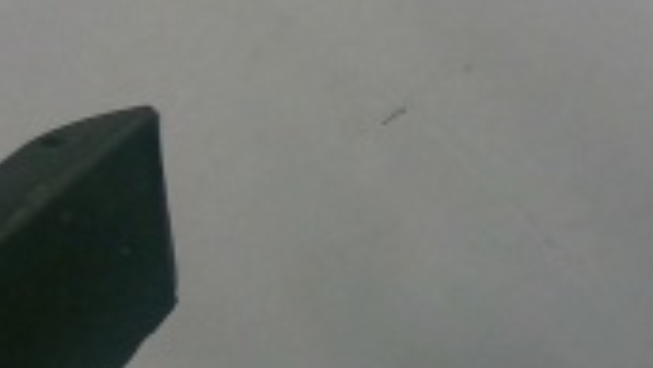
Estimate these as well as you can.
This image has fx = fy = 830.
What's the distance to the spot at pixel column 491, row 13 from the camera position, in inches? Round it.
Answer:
7 inches.
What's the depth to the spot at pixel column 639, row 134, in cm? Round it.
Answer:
17 centimeters.
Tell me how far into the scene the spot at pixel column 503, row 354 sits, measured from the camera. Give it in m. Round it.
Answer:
0.15 meters.
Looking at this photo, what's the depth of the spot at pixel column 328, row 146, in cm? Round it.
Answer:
18 centimeters.
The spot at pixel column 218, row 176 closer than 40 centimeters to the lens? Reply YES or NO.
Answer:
YES.
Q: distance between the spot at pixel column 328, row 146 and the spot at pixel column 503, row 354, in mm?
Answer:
56 millimeters.
